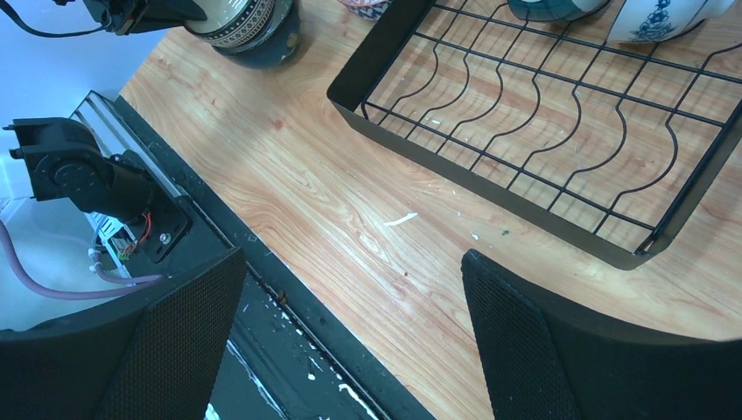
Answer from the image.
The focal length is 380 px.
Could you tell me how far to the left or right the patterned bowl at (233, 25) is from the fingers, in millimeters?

139 left

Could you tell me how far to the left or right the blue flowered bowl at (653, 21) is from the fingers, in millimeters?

205 right

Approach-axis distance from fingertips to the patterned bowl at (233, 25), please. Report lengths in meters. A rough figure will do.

0.32

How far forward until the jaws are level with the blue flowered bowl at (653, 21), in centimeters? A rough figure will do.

19

